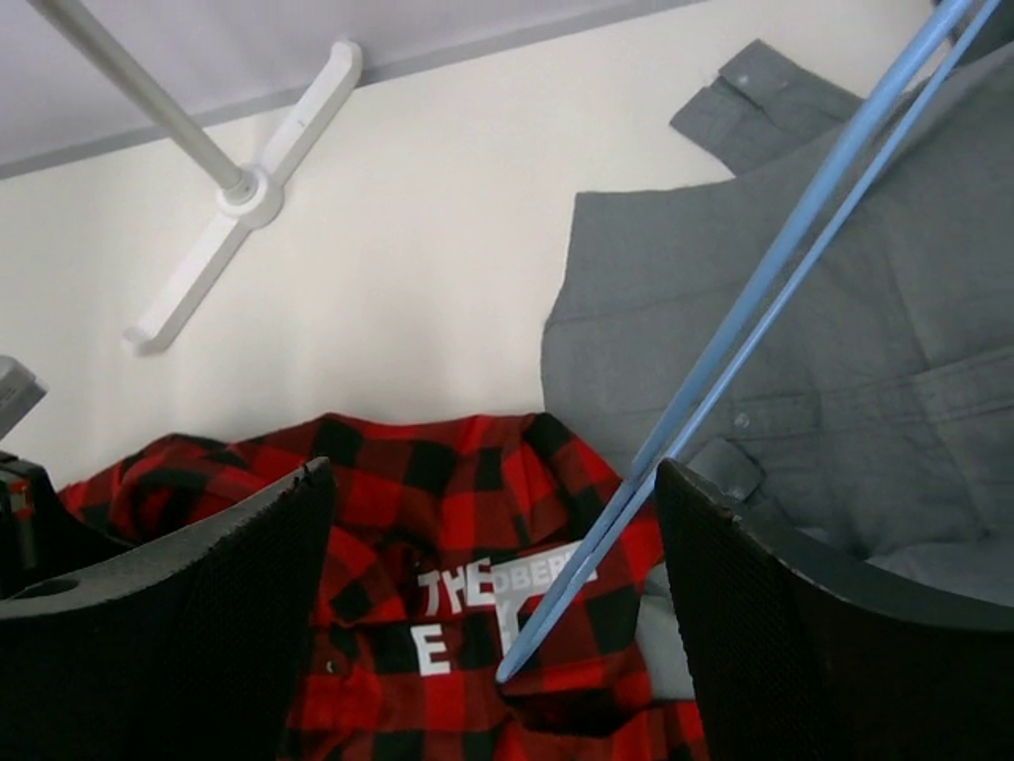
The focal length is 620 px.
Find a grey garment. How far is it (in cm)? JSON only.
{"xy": [766, 107], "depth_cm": 54.0}
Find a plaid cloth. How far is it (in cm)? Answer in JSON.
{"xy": [452, 500], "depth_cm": 45.8}
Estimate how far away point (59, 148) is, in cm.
70.2
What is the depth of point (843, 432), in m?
0.451
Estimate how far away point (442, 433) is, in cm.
49.7
